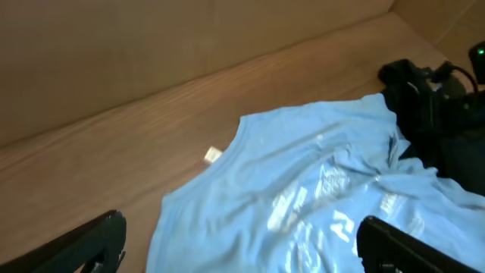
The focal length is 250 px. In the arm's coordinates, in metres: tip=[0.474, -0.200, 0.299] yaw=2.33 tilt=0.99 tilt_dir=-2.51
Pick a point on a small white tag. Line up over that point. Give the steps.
Small white tag: at (214, 152)
Where the gripper would land: (202, 262)
Error right in the picture ≈ 0.007 m
Error up in the picture ≈ 0.174 m
Picture right, in the arm's axes = (cos(yaw), sin(yaw)) = (cos(2.33), sin(2.33)) = (-0.688, 0.725)
Picture up, in the arm's axes = (-sin(yaw), cos(yaw)) = (-0.725, -0.688)
Move = error right · picture right + error up · picture up = 0.007 · (-0.688, 0.725) + 0.174 · (-0.725, -0.688) = (-0.131, -0.115) m
Goal = tip + move = (0.474, -0.200) + (-0.131, -0.115) = (0.343, -0.315) m
Distance to move = √((-0.131)² + (-0.115)²) = 0.174 m
Already lined up (within 0.02 m)? 0.174 ≥ 0.02, so no
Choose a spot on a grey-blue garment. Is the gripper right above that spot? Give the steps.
Grey-blue garment: at (308, 173)
Where the gripper would land: (202, 262)
Error right in the picture ≈ 0.179 m
Error up in the picture ≈ 0.149 m
Picture right, in the arm's axes = (cos(yaw), sin(yaw)) = (cos(2.33), sin(2.33)) = (-0.688, 0.725)
Picture up, in the arm's axes = (-sin(yaw), cos(yaw)) = (-0.725, -0.688)
Move = error right · picture right + error up · picture up = 0.179 · (-0.688, 0.725) + 0.149 · (-0.725, -0.688) = (-0.231, 0.027) m
Goal = tip + move = (0.474, -0.200) + (-0.231, 0.027) = (0.243, -0.173) m
Distance to move = √((-0.231)² + 0.027²) = 0.233 m
Lined up (within 0.02 m)? 0.233 ≥ 0.02, so no
